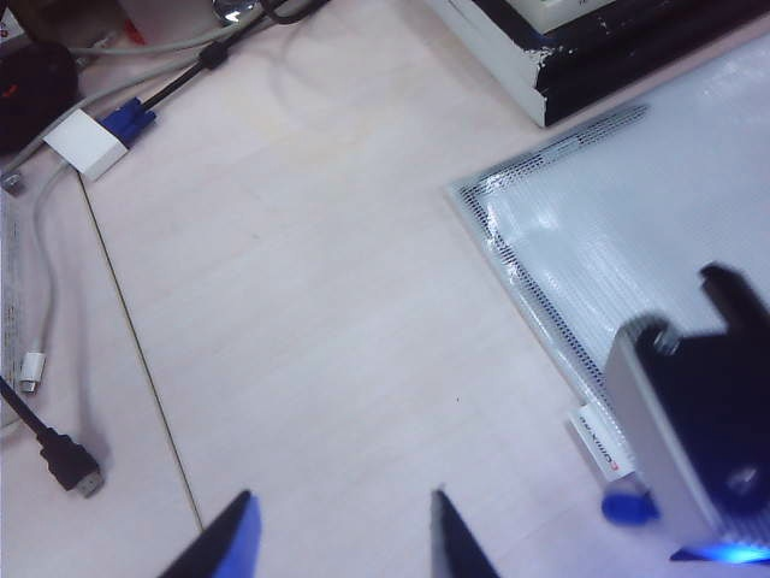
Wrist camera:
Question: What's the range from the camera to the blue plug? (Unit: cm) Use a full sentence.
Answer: In camera coordinates, the blue plug has a depth of 44.4 centimeters.

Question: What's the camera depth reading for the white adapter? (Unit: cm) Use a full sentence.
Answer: Along the camera's viewing axis, the white adapter is 43.5 centimeters out.

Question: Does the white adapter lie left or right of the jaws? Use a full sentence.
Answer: Relative to the gripper, the white adapter is on the left.

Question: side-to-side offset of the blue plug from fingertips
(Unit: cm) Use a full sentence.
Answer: Centering the tool tip on the blue plug calls for a sideways translation of 20.8 centimeters to the left.

